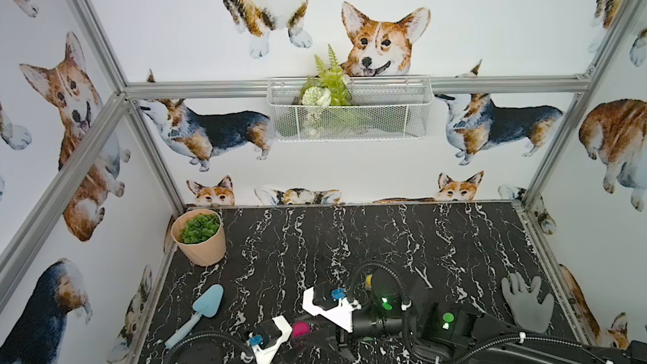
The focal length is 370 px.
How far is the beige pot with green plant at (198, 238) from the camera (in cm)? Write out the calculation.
Opposite edges: (194, 210), (202, 267)
Actual size: about 16.9 cm
Size in the image = sqrt((202 - 194)^2 + (267 - 210)^2) = 58 px
Distance = focal length * actual size / size in the image = 370 * 16.9 / 58 = 107.8 cm
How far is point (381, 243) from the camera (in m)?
1.144
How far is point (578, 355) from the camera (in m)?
0.455
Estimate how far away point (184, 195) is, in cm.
123.6
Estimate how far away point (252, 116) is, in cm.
103.5
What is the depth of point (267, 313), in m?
0.982
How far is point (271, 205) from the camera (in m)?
1.267
